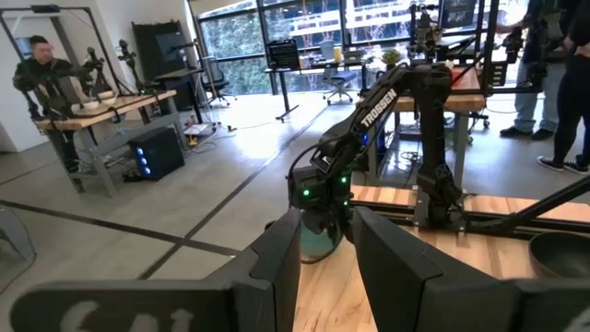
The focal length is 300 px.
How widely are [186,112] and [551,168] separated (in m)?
4.946

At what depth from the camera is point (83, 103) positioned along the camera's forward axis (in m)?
3.202

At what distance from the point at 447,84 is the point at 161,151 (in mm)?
3567

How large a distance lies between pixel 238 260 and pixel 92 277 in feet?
8.548

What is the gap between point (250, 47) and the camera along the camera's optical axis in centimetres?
539.4

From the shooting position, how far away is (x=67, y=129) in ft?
9.611

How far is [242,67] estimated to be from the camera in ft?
18.433

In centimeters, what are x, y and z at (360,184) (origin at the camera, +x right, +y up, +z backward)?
(56.0, -14.1, -266.0)

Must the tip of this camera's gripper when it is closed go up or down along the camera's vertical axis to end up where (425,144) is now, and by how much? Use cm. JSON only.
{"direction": "up", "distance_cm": 7.6}

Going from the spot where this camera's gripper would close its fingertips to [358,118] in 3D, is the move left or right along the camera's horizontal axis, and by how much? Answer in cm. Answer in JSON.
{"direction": "right", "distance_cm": 10.9}

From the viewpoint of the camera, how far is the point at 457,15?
314.6 cm

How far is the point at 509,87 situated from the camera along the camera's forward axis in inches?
77.11

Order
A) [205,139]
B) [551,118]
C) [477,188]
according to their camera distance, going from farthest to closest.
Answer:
[205,139], [551,118], [477,188]

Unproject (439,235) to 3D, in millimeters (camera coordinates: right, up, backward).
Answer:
(366, -173, -770)

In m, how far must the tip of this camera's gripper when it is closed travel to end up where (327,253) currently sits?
0.661

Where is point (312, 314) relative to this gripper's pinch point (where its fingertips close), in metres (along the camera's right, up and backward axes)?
(0.019, -0.283, -0.507)

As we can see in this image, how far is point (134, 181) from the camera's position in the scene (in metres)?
3.597

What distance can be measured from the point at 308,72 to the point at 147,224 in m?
3.824

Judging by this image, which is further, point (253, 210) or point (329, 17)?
point (329, 17)

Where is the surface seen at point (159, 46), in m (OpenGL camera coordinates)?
(-1.990, 1.765, -4.272)

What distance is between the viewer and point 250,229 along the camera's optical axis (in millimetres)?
2367

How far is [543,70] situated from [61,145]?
435.3 cm

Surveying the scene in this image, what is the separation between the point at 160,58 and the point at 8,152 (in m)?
3.456

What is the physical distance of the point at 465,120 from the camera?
191.8 cm

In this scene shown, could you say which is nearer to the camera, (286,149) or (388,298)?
(388,298)

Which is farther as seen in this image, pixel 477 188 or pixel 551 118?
pixel 551 118

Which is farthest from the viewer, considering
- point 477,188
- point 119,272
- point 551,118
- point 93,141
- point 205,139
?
point 205,139
